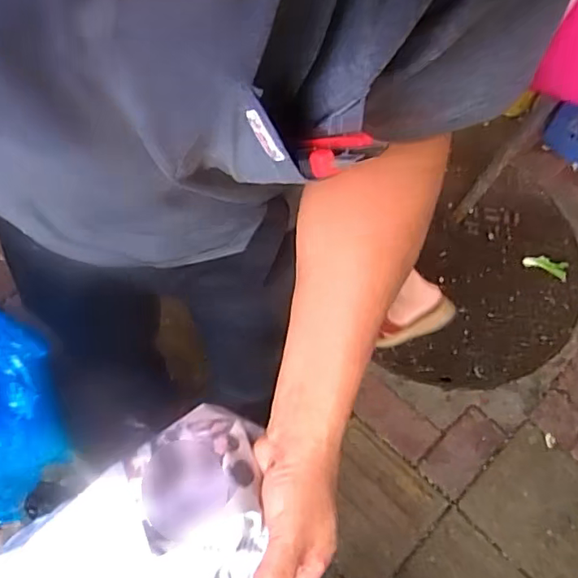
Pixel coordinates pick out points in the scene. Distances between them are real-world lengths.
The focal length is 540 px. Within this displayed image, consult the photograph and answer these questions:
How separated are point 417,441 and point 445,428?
7.4 cm

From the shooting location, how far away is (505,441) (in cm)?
133.2

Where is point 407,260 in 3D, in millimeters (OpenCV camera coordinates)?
(88, -19, 427)

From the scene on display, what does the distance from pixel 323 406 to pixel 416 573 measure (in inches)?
37.40

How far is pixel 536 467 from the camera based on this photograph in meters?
1.302

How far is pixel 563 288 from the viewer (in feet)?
5.181

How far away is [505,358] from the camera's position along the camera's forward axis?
4.762ft

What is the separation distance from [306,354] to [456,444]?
101.3 cm

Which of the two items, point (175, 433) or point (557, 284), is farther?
point (557, 284)

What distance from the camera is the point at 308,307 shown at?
1.418 ft

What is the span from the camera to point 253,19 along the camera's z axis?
0.221 metres

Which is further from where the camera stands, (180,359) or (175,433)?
(180,359)

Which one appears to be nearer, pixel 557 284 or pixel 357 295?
pixel 357 295

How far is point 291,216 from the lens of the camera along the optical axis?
0.537 metres

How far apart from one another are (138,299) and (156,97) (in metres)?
1.008

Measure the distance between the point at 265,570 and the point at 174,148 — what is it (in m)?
0.287

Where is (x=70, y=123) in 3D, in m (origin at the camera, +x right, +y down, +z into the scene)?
(-0.116, -0.085, 0.282)

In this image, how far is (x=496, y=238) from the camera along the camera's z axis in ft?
5.282

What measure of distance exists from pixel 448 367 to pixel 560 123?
0.847m

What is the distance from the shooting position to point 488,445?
1315 millimetres

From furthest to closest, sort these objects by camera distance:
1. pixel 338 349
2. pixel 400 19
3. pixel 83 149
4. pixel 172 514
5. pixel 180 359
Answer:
pixel 180 359 > pixel 338 349 > pixel 172 514 > pixel 83 149 > pixel 400 19

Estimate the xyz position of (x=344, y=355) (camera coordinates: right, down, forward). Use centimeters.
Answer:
(4.0, 5.3, 41.4)

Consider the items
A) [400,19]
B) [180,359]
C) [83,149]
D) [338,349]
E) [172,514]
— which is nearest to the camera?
[400,19]
